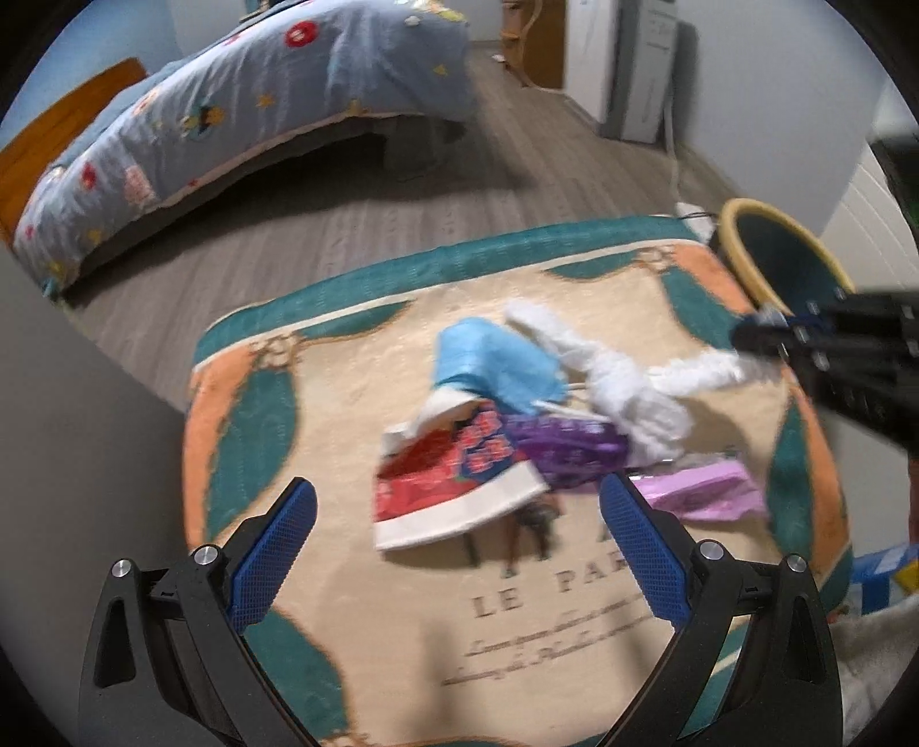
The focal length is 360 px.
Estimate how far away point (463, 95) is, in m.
0.574
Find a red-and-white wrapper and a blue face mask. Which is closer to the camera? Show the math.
Red-and-white wrapper: pixel (448, 489), depth ≈ 17.7 cm
Blue face mask: pixel (489, 362), depth ≈ 20.7 cm
Compare the depths: 17.7 < 20.7
Closer: red-and-white wrapper
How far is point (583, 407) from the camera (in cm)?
22.2
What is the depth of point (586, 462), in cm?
18.4
